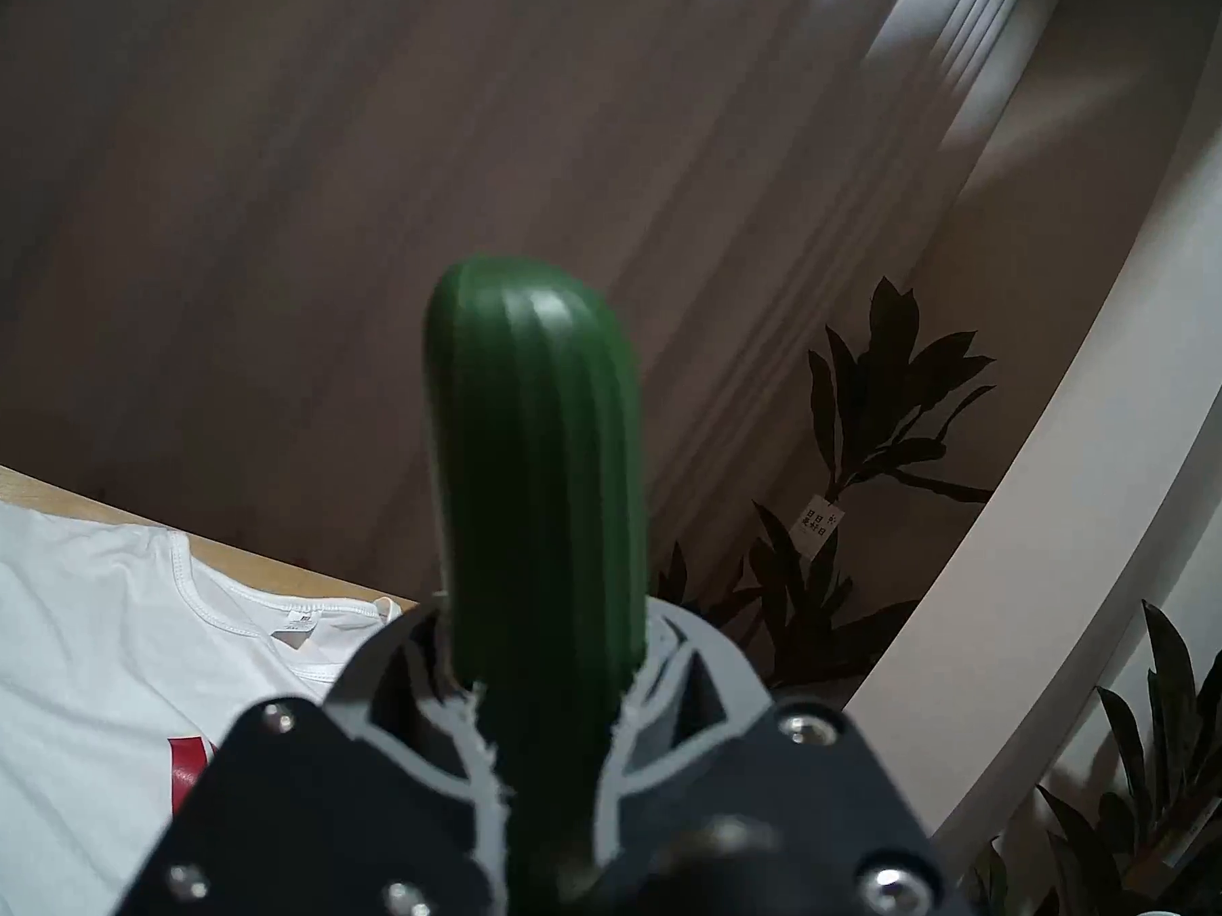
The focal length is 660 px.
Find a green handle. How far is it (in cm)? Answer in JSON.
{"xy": [533, 377], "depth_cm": 8.3}
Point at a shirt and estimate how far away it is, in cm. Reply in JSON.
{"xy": [26, 676], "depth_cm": 27.3}
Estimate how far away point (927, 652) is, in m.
0.899
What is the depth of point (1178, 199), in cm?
84.2
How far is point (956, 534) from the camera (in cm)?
140.0
